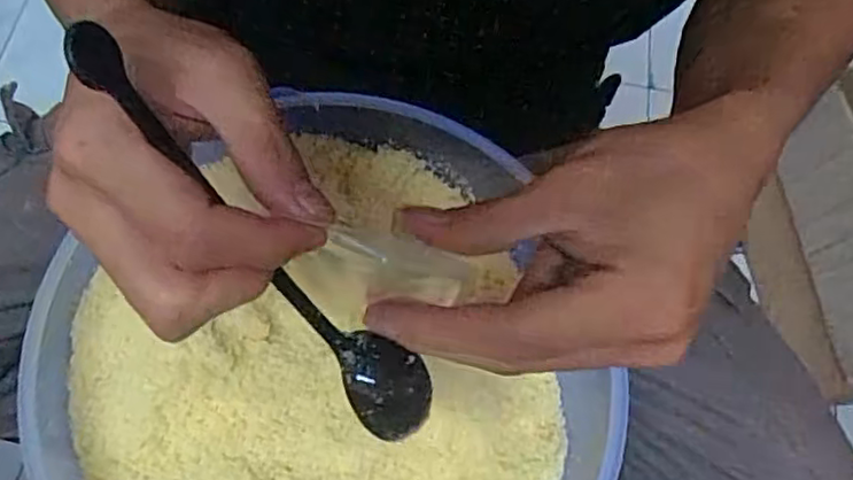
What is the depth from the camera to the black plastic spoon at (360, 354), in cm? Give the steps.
Edges: (87, 21), (420, 428)
Actual span parallel to the image plane: about 18.1 cm
Span in the image = sqrt((420 - 87)^2 + (428 - 21)^2) = 526 px
Focal length: about 730 px
Distance from the camera = focal length * actual span / span in the image = 730 * 18.1 / 526 = 25.1 cm
